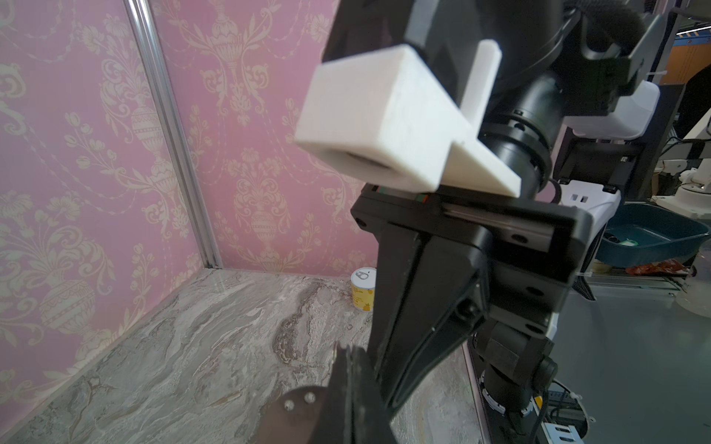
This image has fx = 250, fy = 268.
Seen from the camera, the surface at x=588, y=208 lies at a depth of 31.1 centimeters.
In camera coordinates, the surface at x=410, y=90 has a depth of 4.9 centimeters.
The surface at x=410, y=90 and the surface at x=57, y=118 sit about 69.8 centimeters from each other.
